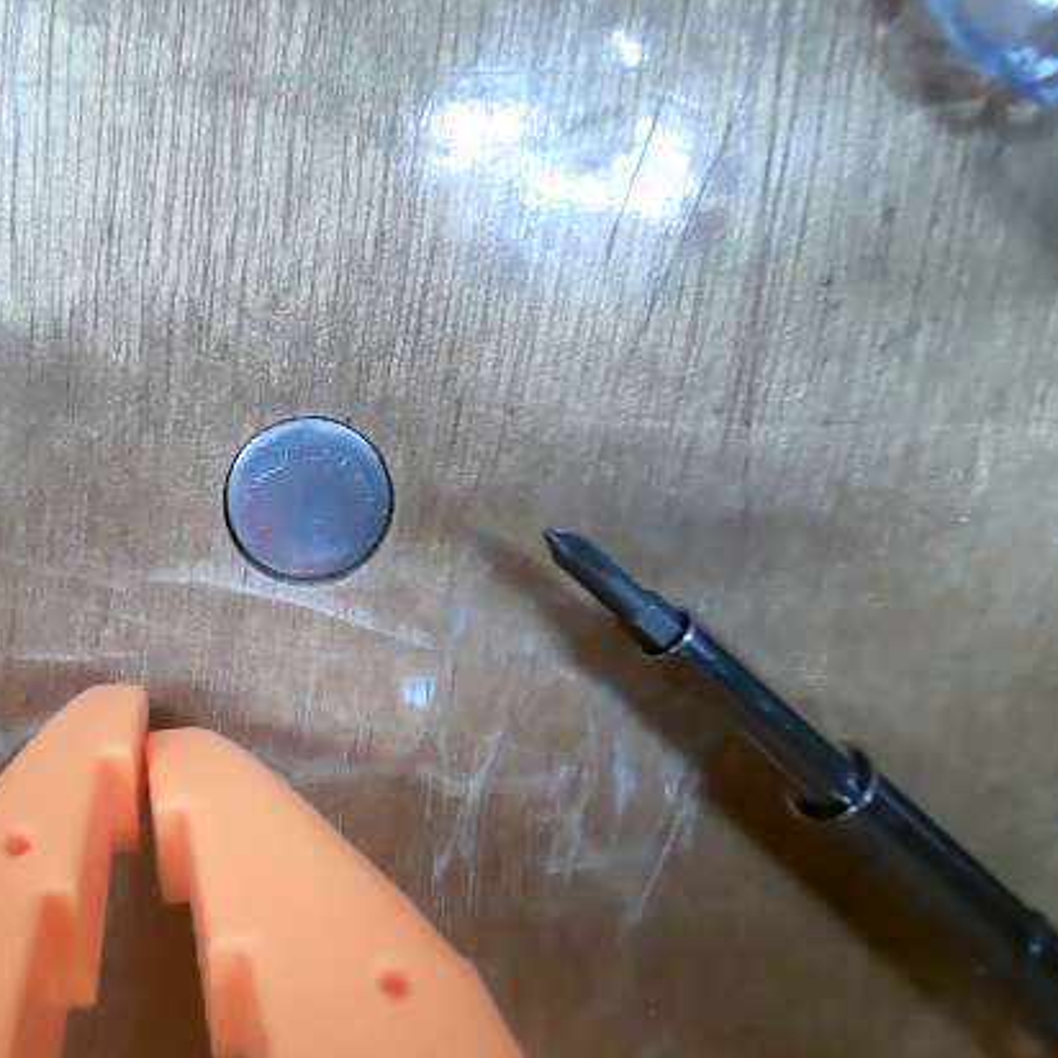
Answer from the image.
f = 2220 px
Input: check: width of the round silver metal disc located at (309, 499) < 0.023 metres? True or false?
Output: True.
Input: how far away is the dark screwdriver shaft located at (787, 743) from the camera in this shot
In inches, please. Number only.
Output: 6.1
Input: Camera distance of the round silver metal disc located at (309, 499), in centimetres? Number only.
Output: 15.8
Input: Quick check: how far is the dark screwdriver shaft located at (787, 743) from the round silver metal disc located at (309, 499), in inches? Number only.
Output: 1.5
